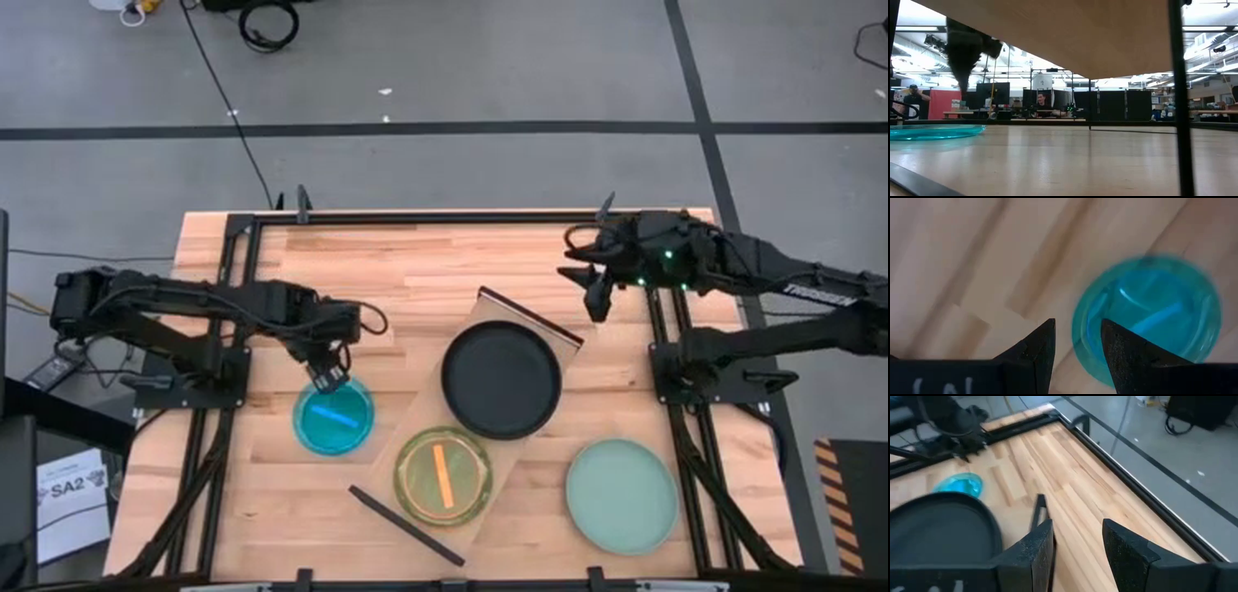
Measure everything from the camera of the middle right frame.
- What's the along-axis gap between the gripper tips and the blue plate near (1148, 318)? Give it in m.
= 0.084
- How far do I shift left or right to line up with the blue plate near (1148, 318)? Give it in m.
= right by 0.084
